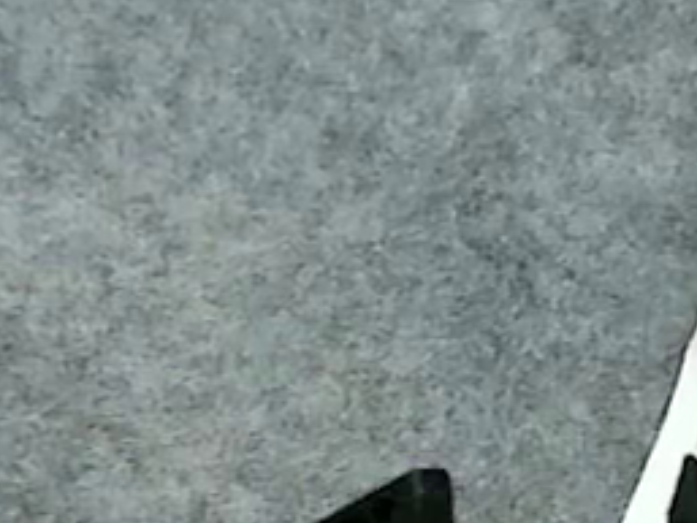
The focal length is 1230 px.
Work out which of the point at (6, 437) and the point at (652, 50) is closer to the camera. Answer: the point at (652, 50)
Report the depth value at the point at (188, 307). Roughly is fine. Answer: 19 centimetres
How much distance separates the camera from the point at (589, 264)? Roughly is fine. Answer: 18 centimetres
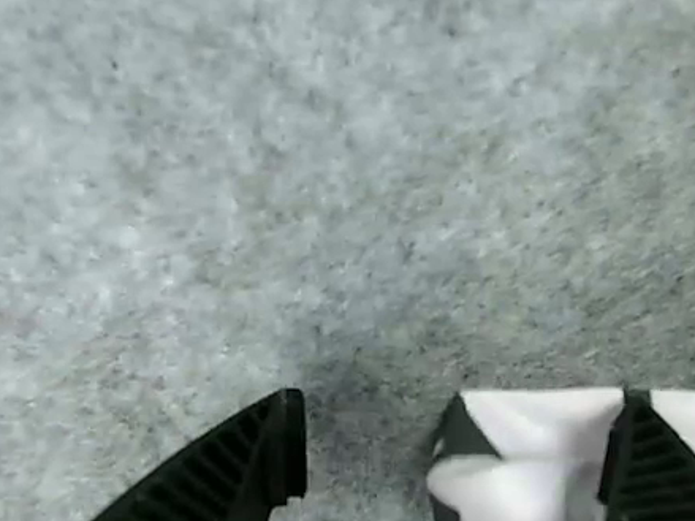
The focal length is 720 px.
Report the depth value at the point at (676, 219). Roughly is fine. Answer: 12 centimetres
How much distance separates the camera from the point at (211, 453)? Roughly is fine. Answer: 11 centimetres
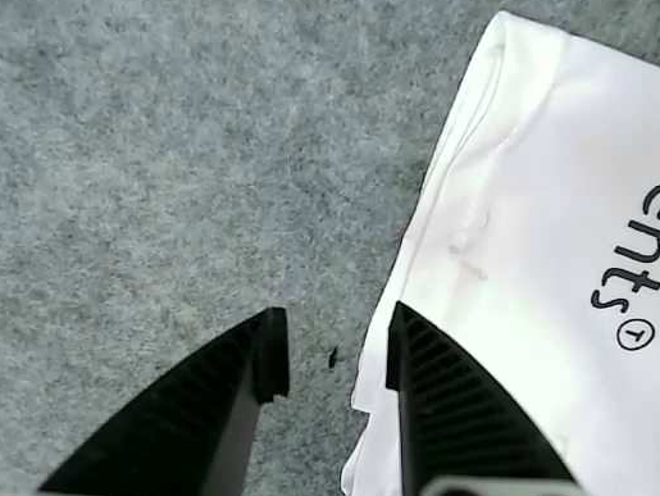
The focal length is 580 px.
Report the depth value at the point at (369, 483). Roughly is fine. Answer: 21 centimetres
How much distance separates the camera from the point at (554, 149)? Roughly is fine. Answer: 17 centimetres
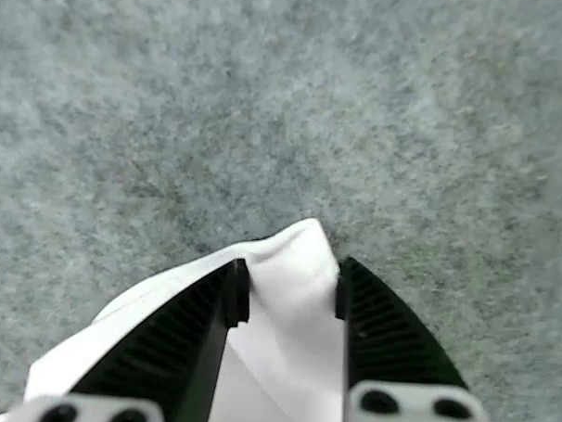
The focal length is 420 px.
Report the depth value at the point at (283, 260). Roughly is fine. Answer: 12 centimetres
How much distance separates the camera from the point at (117, 361)? Roughly is fine. Answer: 9 centimetres
